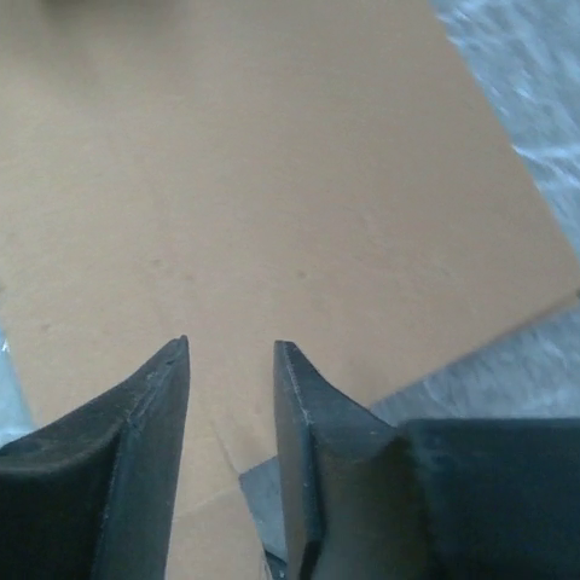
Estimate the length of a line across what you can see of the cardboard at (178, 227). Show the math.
True size: about 23.8 cm
Edges: (5, 327), (463, 64)
Size in pixels = sqrt((463 - 5)^2 + (327 - 64)^2) = 528 px
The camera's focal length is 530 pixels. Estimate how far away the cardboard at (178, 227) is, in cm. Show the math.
Distance = focal length * true size / size in pixels = 530 * 23.8 / 528 = 23.9 cm
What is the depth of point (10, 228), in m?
0.210
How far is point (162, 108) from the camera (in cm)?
22.6
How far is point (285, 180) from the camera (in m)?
0.226
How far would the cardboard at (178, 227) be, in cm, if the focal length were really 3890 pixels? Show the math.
Distance = focal length * true size / size in pixels = 3890 * 23.8 / 528 = 175.3 cm
